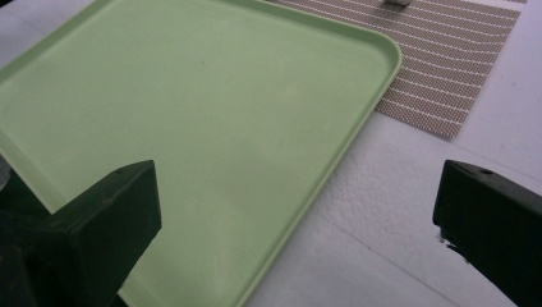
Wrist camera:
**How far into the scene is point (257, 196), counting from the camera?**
Roughly 191 millimeters.

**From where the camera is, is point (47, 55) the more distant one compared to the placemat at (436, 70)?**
Yes

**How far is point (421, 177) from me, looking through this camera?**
The depth is 180 millimeters.

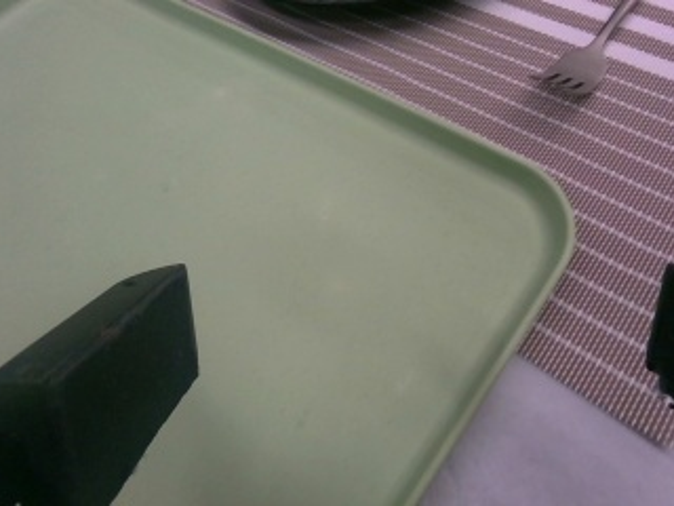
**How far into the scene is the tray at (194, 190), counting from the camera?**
Roughly 216 millimeters.

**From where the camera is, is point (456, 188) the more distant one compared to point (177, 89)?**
No

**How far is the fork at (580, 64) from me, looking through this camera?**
The depth is 208 millimeters.

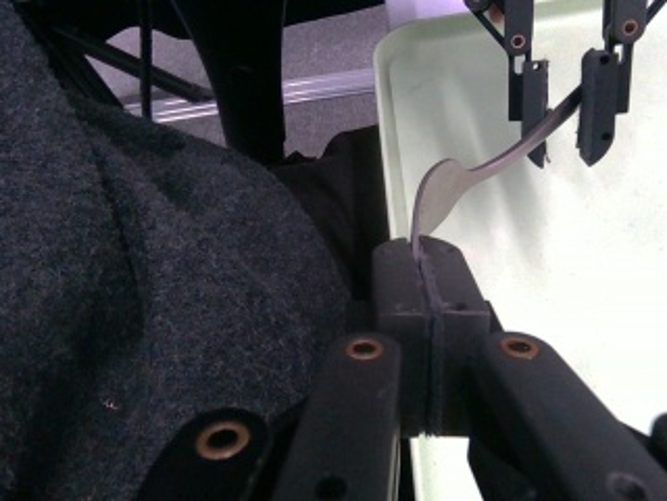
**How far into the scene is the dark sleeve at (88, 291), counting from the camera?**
Roughly 170 millimeters.

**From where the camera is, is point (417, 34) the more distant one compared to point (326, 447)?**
Yes

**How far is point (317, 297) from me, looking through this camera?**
The depth is 244 millimeters.

